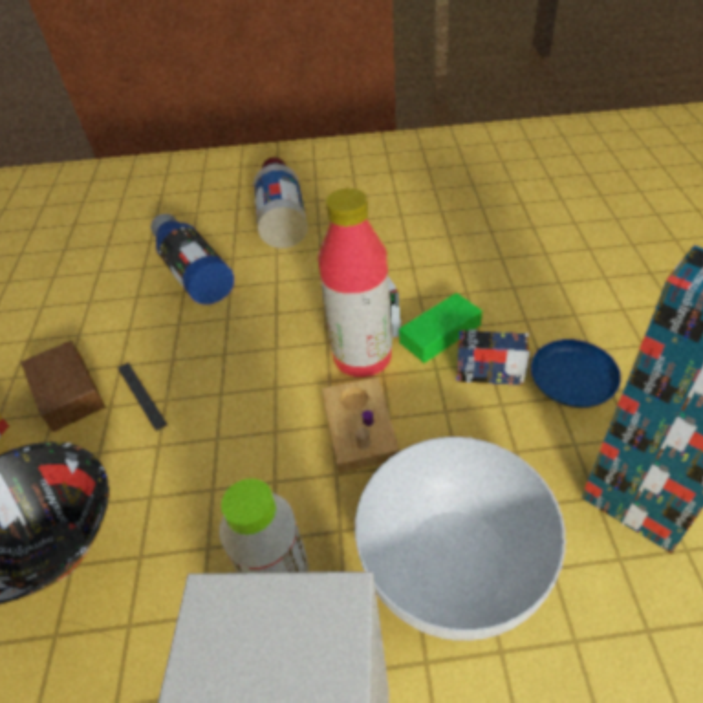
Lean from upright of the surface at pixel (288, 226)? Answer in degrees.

0°

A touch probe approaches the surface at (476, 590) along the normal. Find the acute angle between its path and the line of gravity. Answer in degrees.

0°

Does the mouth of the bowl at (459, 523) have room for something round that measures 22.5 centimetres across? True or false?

false

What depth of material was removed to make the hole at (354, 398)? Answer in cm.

0.8 centimetres

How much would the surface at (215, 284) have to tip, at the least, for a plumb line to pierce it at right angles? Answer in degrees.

90°

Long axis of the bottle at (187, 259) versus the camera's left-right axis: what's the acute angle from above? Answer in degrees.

56°

